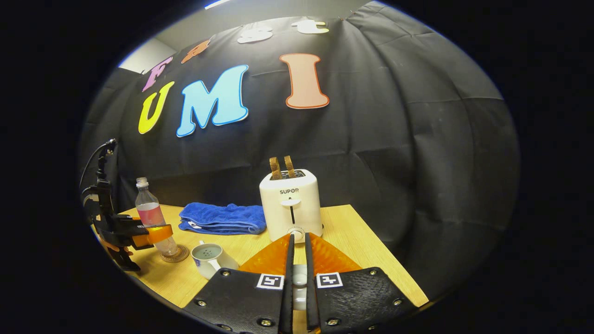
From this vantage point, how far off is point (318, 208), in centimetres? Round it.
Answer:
29 centimetres
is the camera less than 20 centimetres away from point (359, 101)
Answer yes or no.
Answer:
no
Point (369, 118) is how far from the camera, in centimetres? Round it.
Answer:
45 centimetres
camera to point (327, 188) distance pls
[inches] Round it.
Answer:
20 inches
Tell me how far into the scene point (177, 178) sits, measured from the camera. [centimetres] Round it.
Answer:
49 centimetres
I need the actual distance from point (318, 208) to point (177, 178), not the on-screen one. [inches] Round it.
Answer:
24 inches
